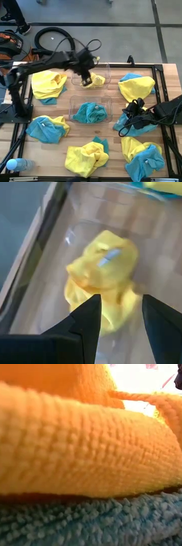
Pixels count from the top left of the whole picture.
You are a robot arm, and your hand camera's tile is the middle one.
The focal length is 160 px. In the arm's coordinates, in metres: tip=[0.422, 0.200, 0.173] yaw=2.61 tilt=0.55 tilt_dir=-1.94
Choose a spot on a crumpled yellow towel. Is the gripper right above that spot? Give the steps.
Crumpled yellow towel: pixel (101, 277)
Going straight down, the gripper lands at: (124, 304)
Error right in the image ≈ -0.030 m
Error up in the image ≈ 0.036 m
Image right, in the arm's axes = (cos(yaw), sin(yaw)) = (cos(2.61), sin(2.61)) = (-0.862, 0.507)
Image up, in the arm's axes = (-sin(yaw), cos(yaw)) = (-0.507, -0.862)
Move = error right · image right + error up · image up = -0.030 · (-0.862, 0.507) + 0.036 · (-0.507, -0.862) = (0.008, -0.046) m
Target = tip + move = (0.422, 0.200) + (0.008, -0.046) = (0.430, 0.154) m
Distance to move = √(0.008² + (-0.046)²) = 0.047 m
Lined up (within 0.02 m)? 0.047 ≥ 0.02, so no
